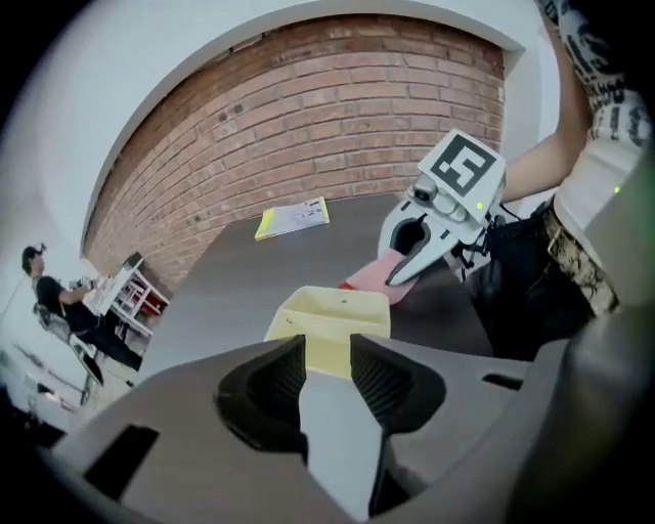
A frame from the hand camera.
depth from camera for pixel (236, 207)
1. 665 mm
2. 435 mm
1.
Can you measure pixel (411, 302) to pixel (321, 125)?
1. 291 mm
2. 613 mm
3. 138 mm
2.
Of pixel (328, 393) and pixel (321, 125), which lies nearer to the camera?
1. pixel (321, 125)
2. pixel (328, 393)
2.
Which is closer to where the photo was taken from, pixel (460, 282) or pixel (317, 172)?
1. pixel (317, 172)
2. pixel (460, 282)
2.
